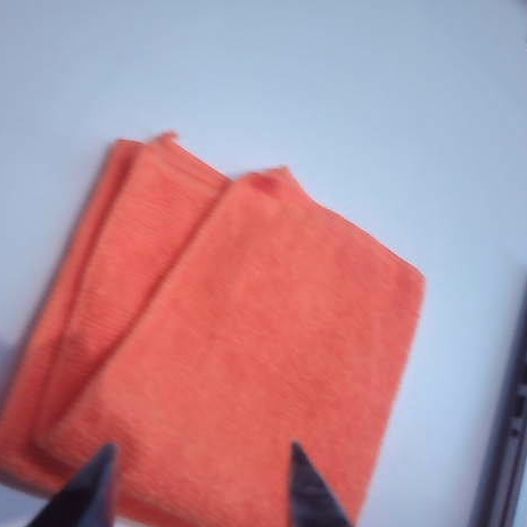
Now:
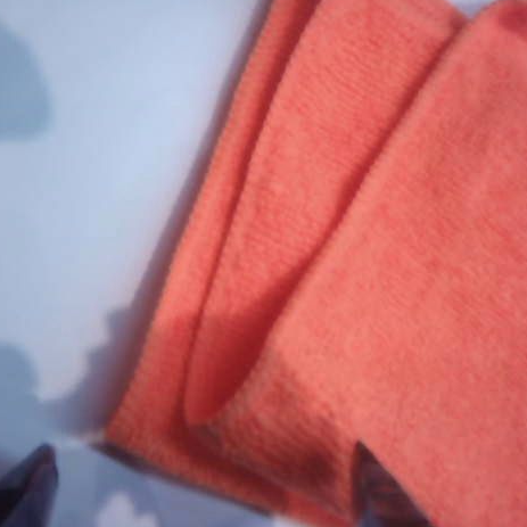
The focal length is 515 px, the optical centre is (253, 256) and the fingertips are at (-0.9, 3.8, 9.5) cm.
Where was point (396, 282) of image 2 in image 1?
[185, 349]
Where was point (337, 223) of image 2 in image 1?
[142, 312]
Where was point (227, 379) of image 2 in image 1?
[61, 409]
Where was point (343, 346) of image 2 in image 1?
[144, 389]
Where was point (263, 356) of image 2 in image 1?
[84, 394]
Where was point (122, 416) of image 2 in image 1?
out of view
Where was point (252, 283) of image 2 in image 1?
[82, 353]
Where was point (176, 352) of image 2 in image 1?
[31, 399]
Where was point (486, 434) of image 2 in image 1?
[251, 446]
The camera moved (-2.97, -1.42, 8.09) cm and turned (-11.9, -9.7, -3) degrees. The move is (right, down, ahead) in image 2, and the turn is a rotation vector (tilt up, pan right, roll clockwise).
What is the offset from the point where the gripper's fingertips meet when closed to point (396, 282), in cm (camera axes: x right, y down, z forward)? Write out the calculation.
Same point in image 1: (185, 349)
Lens distortion: small
Without the rotation = (185, 349) rotated by (11.9, 9.7, 3) degrees = (271, 239)
Shift in x = 271 - 396 = -125 px
Pixels from centre = 271 - 253 = 18 px
Depth = (focal length * move right - pixels from centre * move ahead) / shift = (515 * (-2.97) - 18 * 8.09) / (-125) = (-1529.55 - 145.62) / (-125) = -1675.17 / (-125) = 13.4 cm
Right of the camera = (x - centre x) * depth / focal length = (396 - 253) * 13.4 / 515 = 3.7 cm
Down from the camera = (y - centre y) * depth / focal length = (282 - 256) * 13.4 / 515 = 0.7 cm
Offset = (right, down, depth) - fingertips = (3.7, 0.7, 13.4) - (-0.9, 3.8, 9.5) = (4.6, -3.1, 3.9) cm
Between the fingers? no
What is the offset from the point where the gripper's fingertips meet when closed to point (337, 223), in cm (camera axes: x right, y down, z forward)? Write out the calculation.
Same point in image 1: (142, 312)
Lens distortion: small
Without the rotation = (142, 312) rotated by (11.9, 9.7, 3) degrees = (231, 201)
Shift in x = 231 - 337 = -106 px
Pixels from centre = 231 - 253 = -22 px
Depth = (focal length * move right - pixels from centre * move ahead) / shift = (515 * (-2.97) - (-22) * 8.09) / (-106) = (-1529.55 - (-177.98)) / (-106) = -1351.57 / (-106) = 12.8 cm
Right of the camera = (x - centre x) * depth / focal length = (337 - 253) * 12.8 / 515 = 2.1 cm
Down from the camera = (y - centre y) * depth / focal length = (223 - 256) * 12.8 / 515 = -0.8 cm
Offset = (right, down, depth) - fingertips = (2.1, -0.8, 12.8) - (-0.9, 3.8, 9.5) = (3.0, -4.6, 3.3) cm
Between the fingers? no
